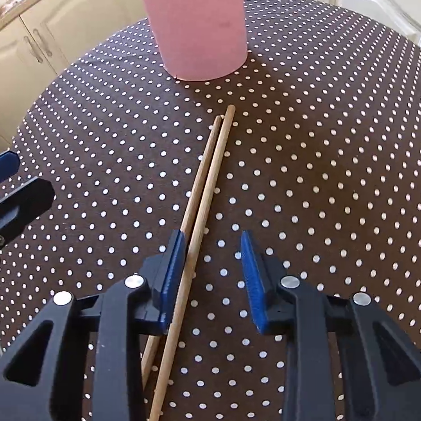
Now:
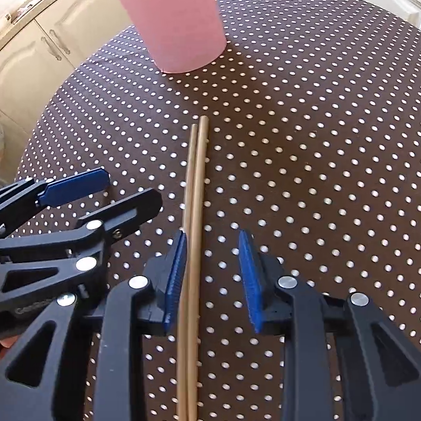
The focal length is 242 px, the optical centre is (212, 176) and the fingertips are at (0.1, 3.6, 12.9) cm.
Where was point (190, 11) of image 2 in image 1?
[216, 9]
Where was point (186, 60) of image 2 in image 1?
[205, 66]
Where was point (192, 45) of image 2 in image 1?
[214, 49]
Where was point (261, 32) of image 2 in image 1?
[283, 43]
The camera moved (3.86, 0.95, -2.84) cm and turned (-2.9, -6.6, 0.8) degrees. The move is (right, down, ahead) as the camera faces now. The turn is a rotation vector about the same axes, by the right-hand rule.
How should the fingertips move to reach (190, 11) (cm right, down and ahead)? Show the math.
Match in image 1: (216, 9)
Lens distortion: too large to triangulate
Depth by eye ≈ 16.4 cm
Right of the camera ≈ -1.8 cm
Down from the camera ≈ -13.5 cm
Offset = (right, down, depth) − fingertips = (-1.8, -13.5, 16.4) − (0.1, 3.6, 12.9) = (-1.9, -17.1, 3.5) cm
Between the fingers? no
